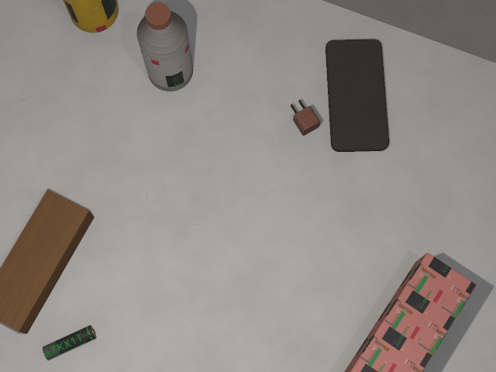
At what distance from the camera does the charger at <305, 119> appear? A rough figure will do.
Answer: 42 inches
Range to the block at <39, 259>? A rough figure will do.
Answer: 40 inches
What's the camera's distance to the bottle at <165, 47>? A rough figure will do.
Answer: 39 inches
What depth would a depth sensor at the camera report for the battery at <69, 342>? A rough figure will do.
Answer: 40 inches
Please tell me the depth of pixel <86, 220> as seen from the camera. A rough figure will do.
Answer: 41 inches
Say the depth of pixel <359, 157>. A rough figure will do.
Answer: 43 inches
